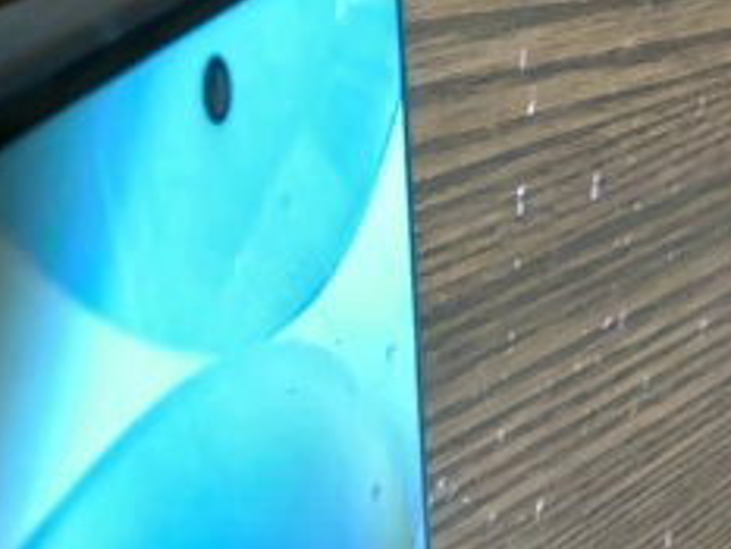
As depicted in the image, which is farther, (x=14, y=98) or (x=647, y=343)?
(x=647, y=343)

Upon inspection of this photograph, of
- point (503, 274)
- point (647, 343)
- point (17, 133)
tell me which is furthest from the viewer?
point (647, 343)

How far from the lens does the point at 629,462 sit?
0.474ft

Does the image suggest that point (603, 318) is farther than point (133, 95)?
Yes

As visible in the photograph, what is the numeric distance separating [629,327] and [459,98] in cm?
4.8

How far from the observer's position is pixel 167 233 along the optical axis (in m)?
0.071

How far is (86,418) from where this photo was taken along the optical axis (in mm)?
68

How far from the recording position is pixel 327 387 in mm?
89

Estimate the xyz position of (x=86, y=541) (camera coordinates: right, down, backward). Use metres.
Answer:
(-0.020, 0.019, -0.070)

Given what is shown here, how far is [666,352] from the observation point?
14.2cm

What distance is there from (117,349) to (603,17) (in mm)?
68

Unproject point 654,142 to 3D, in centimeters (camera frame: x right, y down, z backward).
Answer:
(3.5, -1.6, -12.4)

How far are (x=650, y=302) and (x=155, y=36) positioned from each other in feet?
0.285

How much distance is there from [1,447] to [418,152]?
51 mm

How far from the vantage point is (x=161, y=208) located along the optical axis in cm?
7.0

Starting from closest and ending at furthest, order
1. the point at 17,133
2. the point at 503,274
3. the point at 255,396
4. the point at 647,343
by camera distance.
1. the point at 17,133
2. the point at 255,396
3. the point at 503,274
4. the point at 647,343

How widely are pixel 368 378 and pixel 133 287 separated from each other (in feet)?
0.101

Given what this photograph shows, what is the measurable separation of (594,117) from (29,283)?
0.073 metres

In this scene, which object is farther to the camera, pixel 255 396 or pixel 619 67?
pixel 619 67

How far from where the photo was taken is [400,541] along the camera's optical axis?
105 millimetres

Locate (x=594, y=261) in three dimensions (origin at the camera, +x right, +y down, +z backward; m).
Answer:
(0.028, -0.001, -0.124)

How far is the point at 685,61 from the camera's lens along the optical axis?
12.3cm

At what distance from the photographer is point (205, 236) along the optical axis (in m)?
0.074
